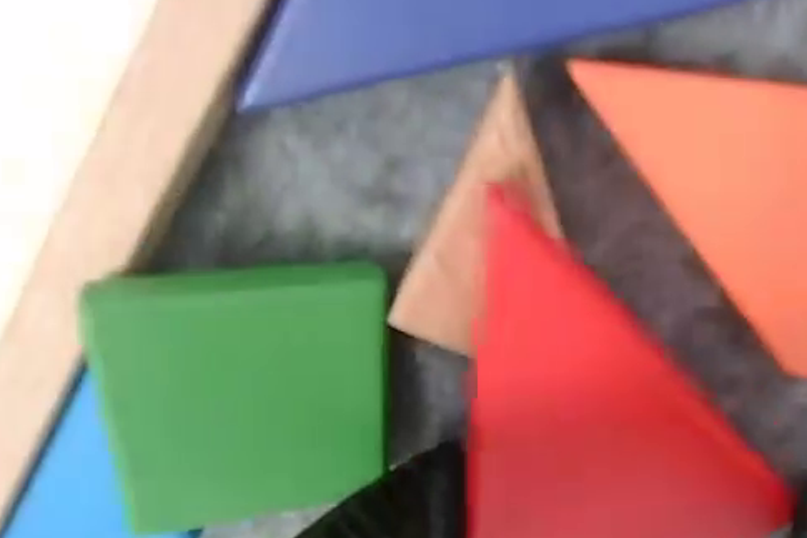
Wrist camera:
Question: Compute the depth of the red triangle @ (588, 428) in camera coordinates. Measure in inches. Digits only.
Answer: 4.1

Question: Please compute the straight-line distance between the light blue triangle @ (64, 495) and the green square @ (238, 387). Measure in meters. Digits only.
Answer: 0.036

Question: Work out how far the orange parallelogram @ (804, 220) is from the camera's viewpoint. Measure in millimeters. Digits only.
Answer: 90

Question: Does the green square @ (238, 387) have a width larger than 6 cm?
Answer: no

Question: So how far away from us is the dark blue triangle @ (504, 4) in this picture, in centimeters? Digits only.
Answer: 8.1

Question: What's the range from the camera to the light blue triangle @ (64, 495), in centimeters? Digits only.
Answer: 11.1

